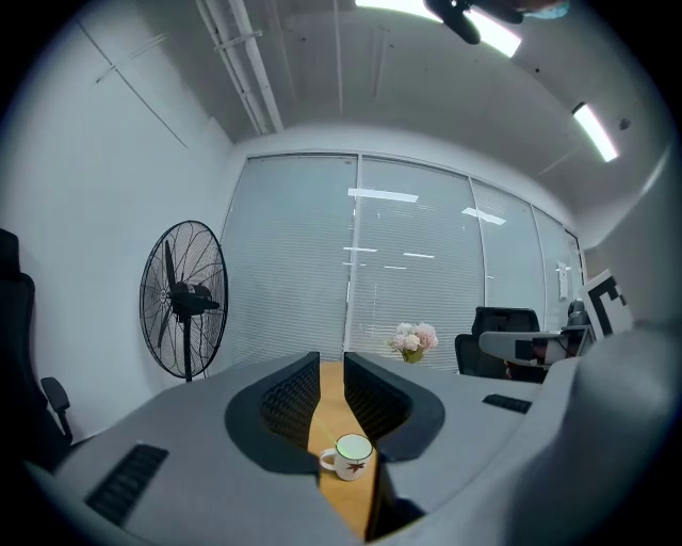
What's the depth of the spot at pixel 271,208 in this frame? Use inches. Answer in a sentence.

Relative to the camera, the spot at pixel 271,208 sits at a depth of 47.5 in.

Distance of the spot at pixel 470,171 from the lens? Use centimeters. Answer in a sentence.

The spot at pixel 470,171 lies at roughly 126.1 cm from the camera.

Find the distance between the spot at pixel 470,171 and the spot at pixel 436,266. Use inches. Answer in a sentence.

The vector from the spot at pixel 470,171 to the spot at pixel 436,266 has a length of 48.4 in.

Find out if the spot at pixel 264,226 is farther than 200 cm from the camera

Nope.

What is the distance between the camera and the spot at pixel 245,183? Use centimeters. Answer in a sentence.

The spot at pixel 245,183 is at a depth of 125.7 cm.

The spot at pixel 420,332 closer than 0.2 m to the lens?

Nope.

